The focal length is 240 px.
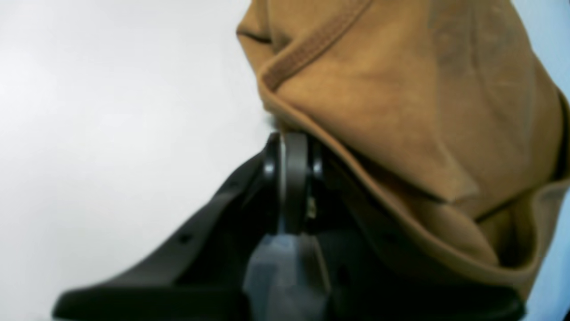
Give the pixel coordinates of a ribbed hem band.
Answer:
[312, 47]

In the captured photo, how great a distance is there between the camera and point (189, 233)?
6.3 cm

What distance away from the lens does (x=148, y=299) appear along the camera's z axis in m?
0.039

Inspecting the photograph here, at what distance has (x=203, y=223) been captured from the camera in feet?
0.218

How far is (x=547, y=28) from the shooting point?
210mm

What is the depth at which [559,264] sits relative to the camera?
0.193 metres

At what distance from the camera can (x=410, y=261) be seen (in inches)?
2.20

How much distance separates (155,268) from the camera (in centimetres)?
5.2

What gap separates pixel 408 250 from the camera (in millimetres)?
60
